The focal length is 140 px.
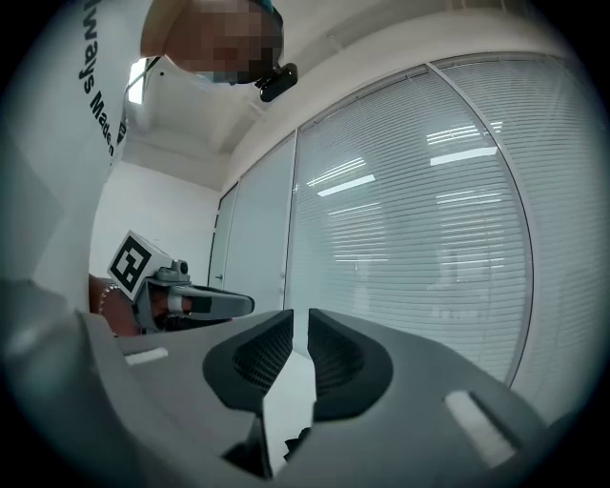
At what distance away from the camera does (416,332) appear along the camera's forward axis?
1.566 ft
